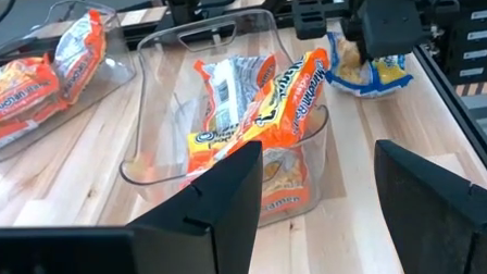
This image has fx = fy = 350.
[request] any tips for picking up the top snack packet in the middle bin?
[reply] Pinch it gently so the wrapper doesn't tear and the contents don't get crushed, and lift it straight up clear of the bin wall.
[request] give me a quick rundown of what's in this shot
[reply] Two clear plastic bins sit on a wooden tabletop, each holding shiny snack packets. Another packet lies outside the bins near the top right. Gripper fingers reach in from the bottom edge, and there's some equipment in the background.
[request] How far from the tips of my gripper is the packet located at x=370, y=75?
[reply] 345 millimeters
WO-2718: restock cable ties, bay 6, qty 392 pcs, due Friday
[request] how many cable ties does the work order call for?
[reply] It calls for 392 pcs.
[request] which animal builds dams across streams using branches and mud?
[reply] Beavers build dams out of branches and mud.
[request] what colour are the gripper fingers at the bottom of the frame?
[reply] Black
